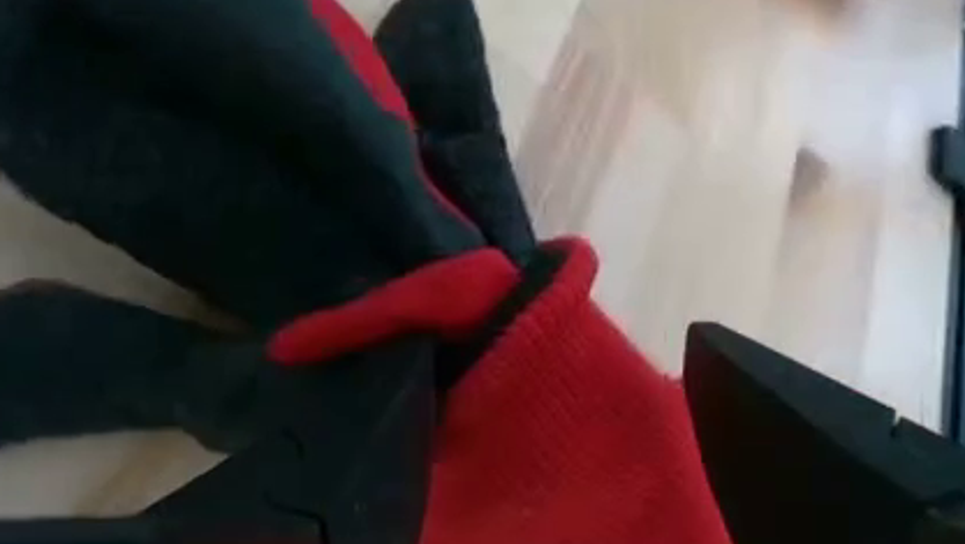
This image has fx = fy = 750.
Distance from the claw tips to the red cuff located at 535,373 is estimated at 0.016 m.
